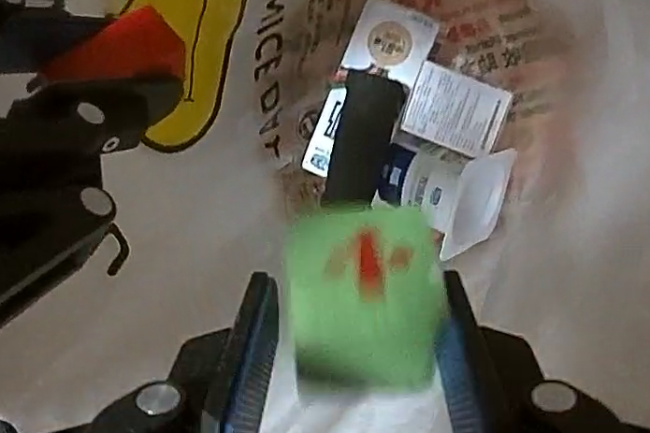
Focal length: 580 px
Input: Width of the green cube at pixel (x=367, y=297) please. In millimetres, please. Format: JSON
Output: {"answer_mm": 27}
Input: If I'm looking through this camera, how far away is the green cube at pixel (x=367, y=297), in millimetres? Format: JSON
Output: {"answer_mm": 96}
